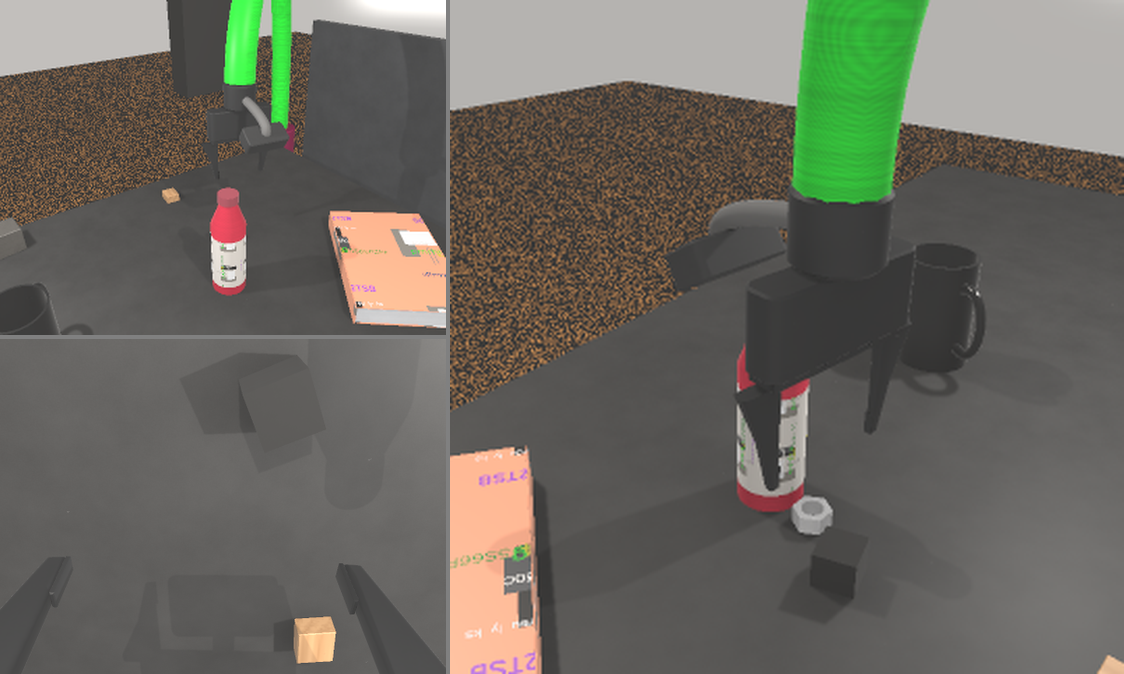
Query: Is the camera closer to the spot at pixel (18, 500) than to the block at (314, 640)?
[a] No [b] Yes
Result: b
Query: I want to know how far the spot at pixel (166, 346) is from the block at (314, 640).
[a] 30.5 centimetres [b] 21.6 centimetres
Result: b
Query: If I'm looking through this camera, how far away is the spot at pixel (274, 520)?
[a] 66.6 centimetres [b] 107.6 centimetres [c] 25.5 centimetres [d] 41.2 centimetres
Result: c
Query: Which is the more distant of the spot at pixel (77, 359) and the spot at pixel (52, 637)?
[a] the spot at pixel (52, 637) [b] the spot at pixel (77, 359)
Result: a
